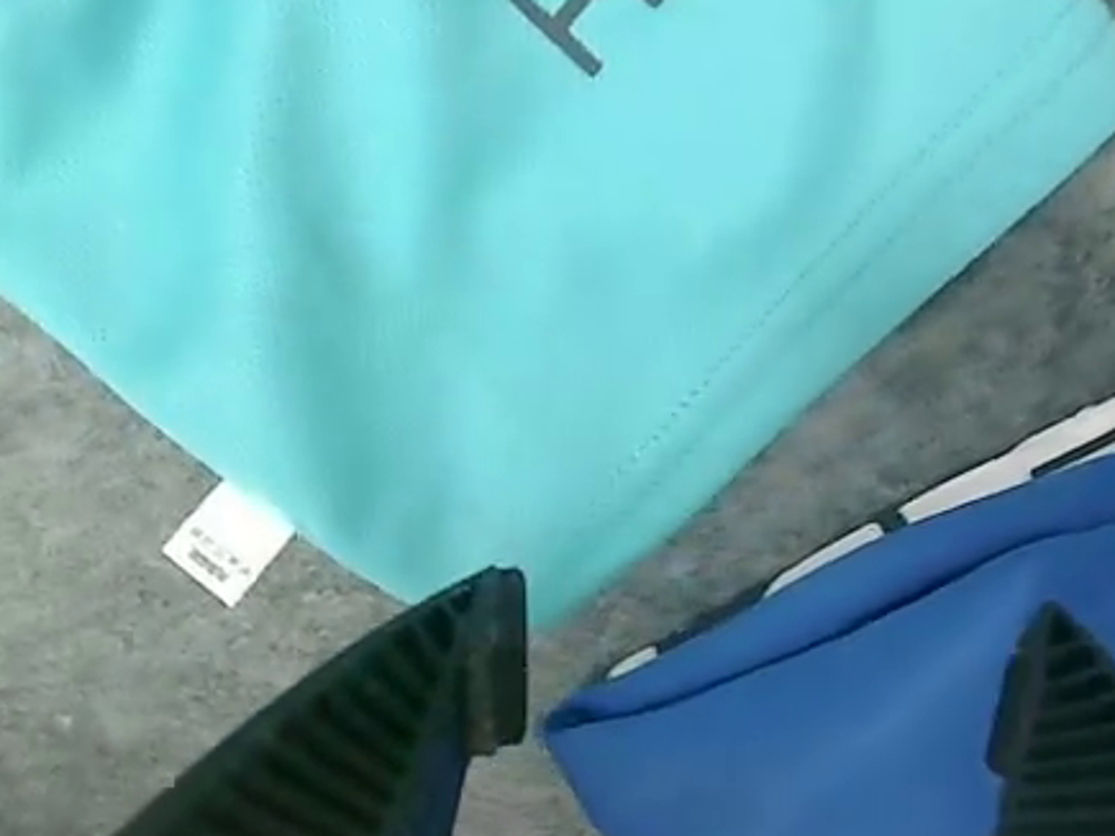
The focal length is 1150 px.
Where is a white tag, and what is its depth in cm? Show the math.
Location: (234, 534)
Edges: (194, 513), (262, 568)
Span in pixels = sqrt((262 - 194)**2 + (568 - 513)**2) = 87 px
True span ~ 1.6 cm
Distance from the camera = focal length * true span / span in pixels = 1150 * 1.6 / 87 = 21.1 cm
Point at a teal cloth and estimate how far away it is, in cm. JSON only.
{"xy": [478, 283], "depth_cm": 19.6}
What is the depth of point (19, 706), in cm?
22.1
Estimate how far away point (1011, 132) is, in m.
0.191
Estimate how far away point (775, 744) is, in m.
0.196
